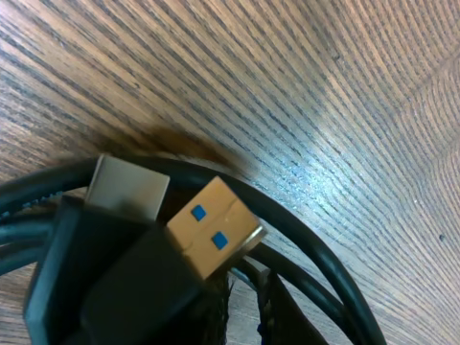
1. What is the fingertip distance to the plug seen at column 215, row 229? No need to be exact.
About 4cm straight-line.
